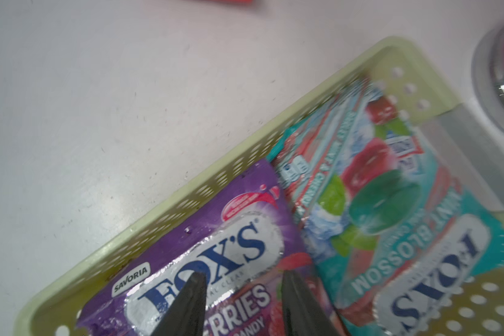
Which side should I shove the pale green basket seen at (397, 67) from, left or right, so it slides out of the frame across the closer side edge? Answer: left
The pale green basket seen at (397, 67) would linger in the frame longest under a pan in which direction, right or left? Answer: right
